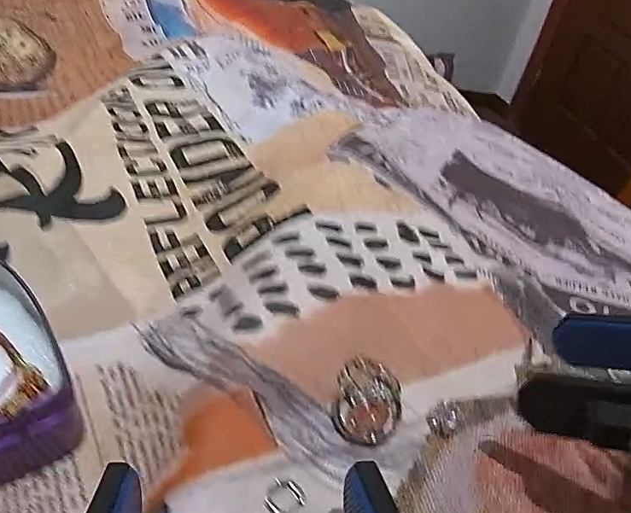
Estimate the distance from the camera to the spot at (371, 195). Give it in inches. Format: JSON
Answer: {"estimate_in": 10}
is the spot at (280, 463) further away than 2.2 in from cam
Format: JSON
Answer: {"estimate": true}
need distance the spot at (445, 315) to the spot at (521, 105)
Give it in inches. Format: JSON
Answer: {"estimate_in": 87}
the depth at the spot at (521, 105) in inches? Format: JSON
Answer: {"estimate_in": 83}
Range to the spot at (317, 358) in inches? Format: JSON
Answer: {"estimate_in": 7}
